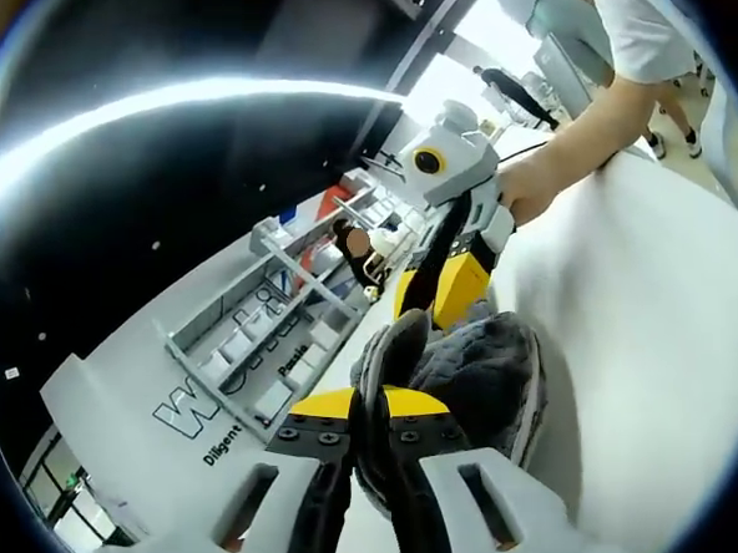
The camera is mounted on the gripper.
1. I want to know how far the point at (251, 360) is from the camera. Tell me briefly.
About 253.5 centimetres from the camera.
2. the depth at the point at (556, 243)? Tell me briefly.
23.2 centimetres, roughly.
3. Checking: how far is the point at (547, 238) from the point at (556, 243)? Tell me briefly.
Roughly 2.6 centimetres.
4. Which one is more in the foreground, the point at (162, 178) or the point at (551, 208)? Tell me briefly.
The point at (551, 208) is nearer.
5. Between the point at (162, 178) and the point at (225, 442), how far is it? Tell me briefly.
approx 252.8 centimetres
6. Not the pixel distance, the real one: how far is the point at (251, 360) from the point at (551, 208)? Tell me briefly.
My estimate is 288.6 centimetres.
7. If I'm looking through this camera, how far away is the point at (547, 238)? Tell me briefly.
Approximately 25.6 centimetres.
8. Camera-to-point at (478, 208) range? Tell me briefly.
Approximately 20.5 centimetres.
